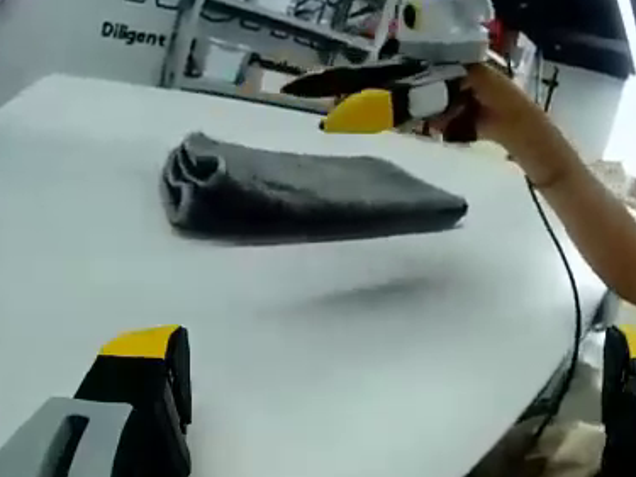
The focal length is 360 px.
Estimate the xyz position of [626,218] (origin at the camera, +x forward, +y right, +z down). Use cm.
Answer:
(26.2, 30.3, -0.7)

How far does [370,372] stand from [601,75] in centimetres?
616.4

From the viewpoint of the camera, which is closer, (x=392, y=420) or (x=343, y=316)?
(x=392, y=420)

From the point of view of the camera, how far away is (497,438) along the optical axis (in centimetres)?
15.0

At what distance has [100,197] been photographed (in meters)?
0.281

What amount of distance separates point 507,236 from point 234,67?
225.9 centimetres

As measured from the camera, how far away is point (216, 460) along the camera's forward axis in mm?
120

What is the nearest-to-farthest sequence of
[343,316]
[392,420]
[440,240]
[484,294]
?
[392,420] → [343,316] → [484,294] → [440,240]

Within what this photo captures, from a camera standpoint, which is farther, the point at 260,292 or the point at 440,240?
the point at 440,240

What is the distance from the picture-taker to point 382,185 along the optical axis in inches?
16.81

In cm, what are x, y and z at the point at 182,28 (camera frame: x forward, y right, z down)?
(218.8, -108.1, -144.9)

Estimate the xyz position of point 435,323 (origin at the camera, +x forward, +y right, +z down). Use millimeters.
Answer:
(246, 81, 63)

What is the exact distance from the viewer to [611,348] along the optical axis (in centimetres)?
8.7

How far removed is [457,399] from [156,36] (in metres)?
2.803

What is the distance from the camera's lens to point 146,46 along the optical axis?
2.157 m

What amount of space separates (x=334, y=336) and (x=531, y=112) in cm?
24.7

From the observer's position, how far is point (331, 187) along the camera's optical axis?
370mm

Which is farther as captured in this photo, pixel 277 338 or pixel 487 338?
pixel 487 338

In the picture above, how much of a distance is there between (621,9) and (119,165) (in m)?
3.875

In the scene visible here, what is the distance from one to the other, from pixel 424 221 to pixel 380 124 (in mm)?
214

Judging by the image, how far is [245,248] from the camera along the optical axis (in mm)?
283

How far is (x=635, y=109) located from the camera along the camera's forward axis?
3.509 m

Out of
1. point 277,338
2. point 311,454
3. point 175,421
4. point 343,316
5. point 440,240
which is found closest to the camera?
point 175,421
